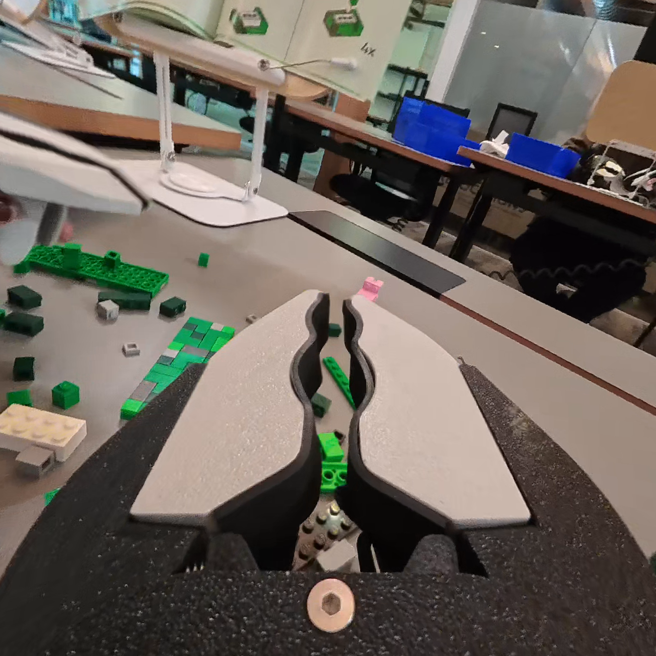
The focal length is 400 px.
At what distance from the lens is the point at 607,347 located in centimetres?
47.0

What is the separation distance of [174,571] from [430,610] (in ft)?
0.114

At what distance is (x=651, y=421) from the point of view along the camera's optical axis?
1.137 ft

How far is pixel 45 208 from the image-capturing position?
195mm

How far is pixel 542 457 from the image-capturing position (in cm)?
7.2

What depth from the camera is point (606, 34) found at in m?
2.907

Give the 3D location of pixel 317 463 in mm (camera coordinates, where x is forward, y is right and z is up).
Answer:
(82, -2, -27)

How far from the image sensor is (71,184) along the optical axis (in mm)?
180

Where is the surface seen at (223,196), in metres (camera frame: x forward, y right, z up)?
(0.542, -0.138, 0.176)

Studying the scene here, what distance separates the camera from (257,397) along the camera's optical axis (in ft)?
0.280

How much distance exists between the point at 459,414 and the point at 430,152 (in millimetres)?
1875

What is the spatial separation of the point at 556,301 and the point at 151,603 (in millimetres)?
2040

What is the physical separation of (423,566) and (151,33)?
1.874 feet

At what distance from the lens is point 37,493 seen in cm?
16.1

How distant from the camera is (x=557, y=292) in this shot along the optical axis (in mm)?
1759

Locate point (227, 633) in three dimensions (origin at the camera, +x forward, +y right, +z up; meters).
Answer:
(0.047, -0.012, -0.036)

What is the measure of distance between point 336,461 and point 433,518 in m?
0.150
